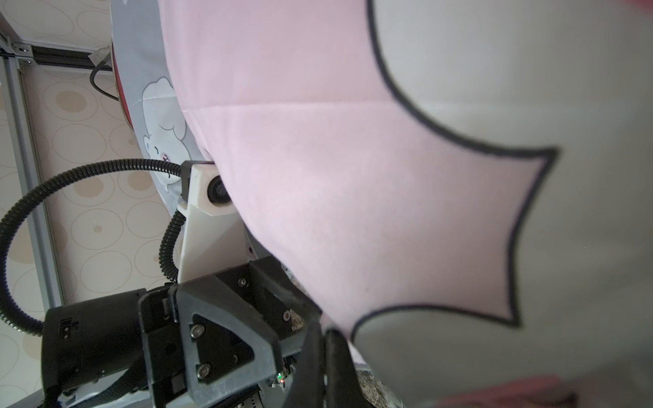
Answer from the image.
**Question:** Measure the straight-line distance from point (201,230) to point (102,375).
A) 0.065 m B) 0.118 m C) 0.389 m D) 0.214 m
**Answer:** B)

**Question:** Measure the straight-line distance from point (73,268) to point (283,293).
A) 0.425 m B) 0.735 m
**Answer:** B)

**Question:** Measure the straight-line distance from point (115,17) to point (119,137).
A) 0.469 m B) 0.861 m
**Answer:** A)

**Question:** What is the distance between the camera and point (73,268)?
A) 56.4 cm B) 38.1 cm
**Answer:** A)

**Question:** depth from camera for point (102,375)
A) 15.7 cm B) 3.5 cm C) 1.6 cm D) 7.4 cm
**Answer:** A)

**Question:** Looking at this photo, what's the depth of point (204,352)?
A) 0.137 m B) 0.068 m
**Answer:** A)

